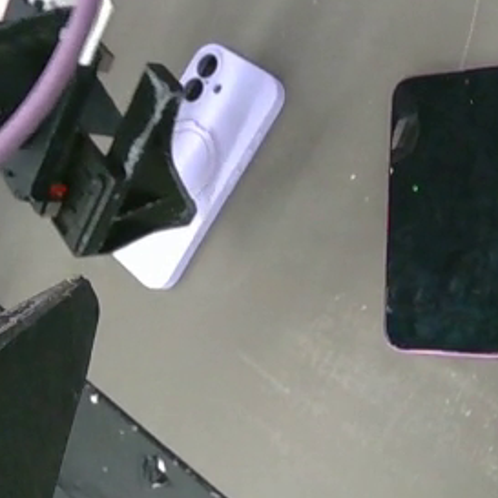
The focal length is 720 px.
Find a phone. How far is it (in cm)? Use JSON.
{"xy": [456, 250], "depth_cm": 35.3}
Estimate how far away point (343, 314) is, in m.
0.384
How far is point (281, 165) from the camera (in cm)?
42.4
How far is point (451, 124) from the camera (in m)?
0.369
